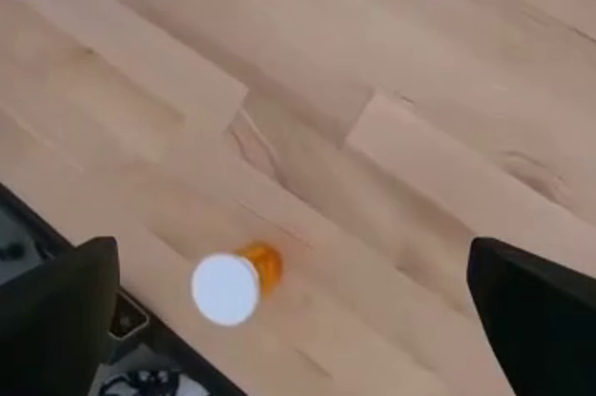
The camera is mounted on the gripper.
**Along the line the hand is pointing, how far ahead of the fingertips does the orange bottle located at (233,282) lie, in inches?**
Around 7.7 in forward.

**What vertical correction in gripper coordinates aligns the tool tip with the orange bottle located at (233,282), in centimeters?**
Move the gripper 13.1 cm down.

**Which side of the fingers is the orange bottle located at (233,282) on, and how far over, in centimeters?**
Roughly 2.0 cm to the left.

